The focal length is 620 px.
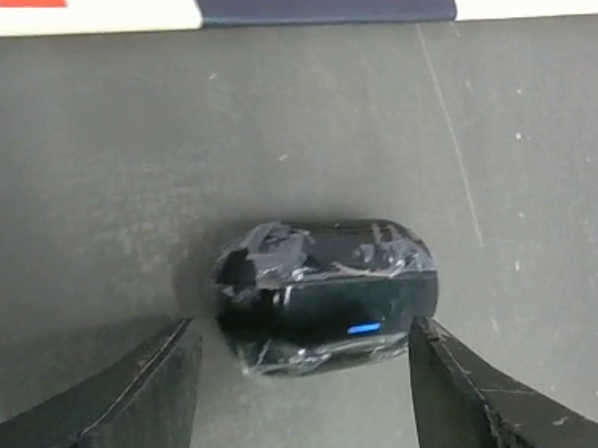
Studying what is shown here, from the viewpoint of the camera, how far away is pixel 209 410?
15.7 centimetres

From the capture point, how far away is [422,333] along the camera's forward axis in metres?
0.134

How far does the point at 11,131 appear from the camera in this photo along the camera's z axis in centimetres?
13.2

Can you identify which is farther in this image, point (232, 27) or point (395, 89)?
point (395, 89)

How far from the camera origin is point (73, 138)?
139 mm

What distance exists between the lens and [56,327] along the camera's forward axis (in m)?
0.136

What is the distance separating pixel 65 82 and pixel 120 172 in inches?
0.91

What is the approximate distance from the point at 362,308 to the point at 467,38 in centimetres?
11.3

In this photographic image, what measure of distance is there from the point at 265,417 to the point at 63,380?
0.056 m

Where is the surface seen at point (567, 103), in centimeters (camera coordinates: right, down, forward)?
(10.7, -4.8, 24.7)

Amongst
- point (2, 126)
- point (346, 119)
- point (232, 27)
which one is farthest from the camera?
point (346, 119)

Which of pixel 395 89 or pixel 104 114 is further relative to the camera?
pixel 395 89

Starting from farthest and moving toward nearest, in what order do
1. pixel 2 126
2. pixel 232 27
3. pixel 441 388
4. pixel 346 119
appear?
pixel 346 119, pixel 232 27, pixel 2 126, pixel 441 388

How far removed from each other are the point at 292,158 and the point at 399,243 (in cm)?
3.8

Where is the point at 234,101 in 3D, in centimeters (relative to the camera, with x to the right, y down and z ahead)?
(-1.7, -3.2, 16.3)

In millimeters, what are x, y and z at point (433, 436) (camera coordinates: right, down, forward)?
(26, 42, 119)

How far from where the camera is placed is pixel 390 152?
193 millimetres

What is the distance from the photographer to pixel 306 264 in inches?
5.72

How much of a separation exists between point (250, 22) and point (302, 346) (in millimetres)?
85

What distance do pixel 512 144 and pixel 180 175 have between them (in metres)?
0.131

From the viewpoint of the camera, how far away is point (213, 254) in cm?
15.9

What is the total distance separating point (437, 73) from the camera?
0.206 meters

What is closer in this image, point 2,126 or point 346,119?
point 2,126
